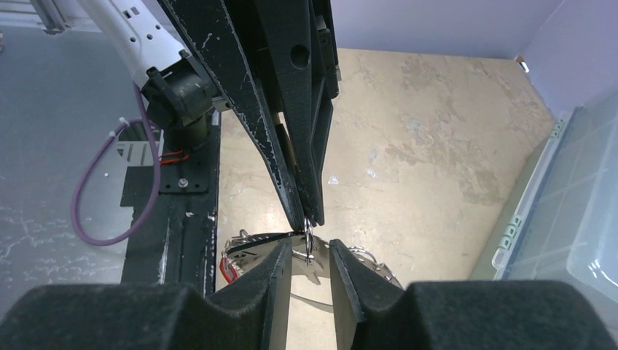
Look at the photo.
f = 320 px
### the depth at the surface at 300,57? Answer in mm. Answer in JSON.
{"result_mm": 130}

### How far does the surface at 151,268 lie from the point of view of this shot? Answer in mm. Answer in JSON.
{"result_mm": 399}

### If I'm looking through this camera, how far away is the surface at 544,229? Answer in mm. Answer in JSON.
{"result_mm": 355}

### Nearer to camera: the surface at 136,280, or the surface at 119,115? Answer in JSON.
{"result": "surface at 136,280"}

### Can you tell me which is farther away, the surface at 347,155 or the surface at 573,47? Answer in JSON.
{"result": "surface at 573,47"}

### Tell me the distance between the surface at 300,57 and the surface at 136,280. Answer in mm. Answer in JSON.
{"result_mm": 379}

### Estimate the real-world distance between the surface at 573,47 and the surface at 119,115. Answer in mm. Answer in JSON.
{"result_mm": 917}

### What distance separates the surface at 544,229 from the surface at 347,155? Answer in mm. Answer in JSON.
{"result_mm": 298}

